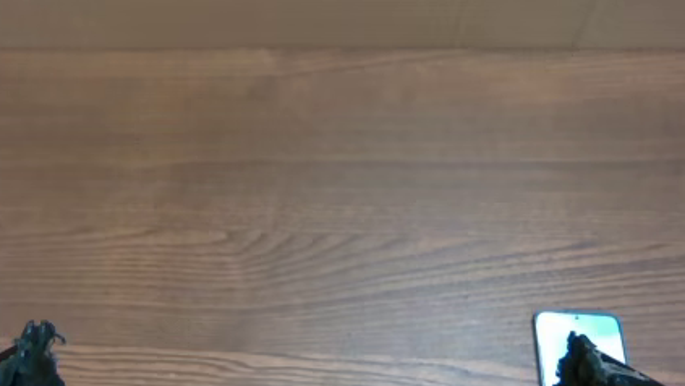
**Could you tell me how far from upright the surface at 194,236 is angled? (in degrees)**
Approximately 90°

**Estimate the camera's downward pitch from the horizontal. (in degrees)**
Approximately 62°

